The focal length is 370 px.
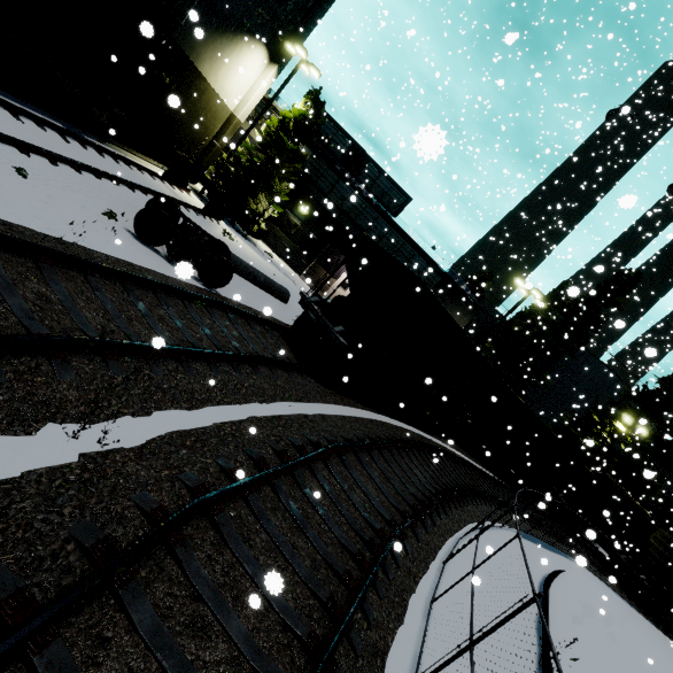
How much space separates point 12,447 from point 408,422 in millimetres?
15085

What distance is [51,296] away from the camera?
5.36 meters

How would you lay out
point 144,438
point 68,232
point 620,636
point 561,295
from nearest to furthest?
point 144,438 → point 68,232 → point 620,636 → point 561,295

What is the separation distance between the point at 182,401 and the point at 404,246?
24641mm

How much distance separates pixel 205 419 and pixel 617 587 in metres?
31.4

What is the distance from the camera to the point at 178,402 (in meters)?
5.75

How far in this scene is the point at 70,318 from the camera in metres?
5.30

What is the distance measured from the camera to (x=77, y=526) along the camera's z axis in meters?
3.19

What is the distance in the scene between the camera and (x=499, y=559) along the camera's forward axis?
11363 millimetres

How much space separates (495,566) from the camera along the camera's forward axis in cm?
1066

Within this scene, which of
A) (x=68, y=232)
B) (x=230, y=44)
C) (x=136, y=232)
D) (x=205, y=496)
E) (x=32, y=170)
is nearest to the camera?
(x=205, y=496)

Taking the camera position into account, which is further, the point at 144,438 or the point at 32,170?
the point at 32,170

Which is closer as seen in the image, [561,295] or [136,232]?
[136,232]

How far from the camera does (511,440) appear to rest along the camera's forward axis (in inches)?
889

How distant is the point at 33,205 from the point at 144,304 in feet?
9.80

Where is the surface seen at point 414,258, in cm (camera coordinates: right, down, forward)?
(587, -580, 2809)

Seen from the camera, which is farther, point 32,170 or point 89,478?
point 32,170

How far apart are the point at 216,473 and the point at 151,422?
3.78 feet

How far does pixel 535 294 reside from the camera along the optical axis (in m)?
23.0

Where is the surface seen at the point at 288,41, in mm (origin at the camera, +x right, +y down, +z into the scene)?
(-2684, -16499, 21146)

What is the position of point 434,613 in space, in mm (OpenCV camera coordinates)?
(1755, 4973, 6438)

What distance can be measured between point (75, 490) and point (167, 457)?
4.00 feet

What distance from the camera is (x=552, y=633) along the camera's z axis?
9392 millimetres
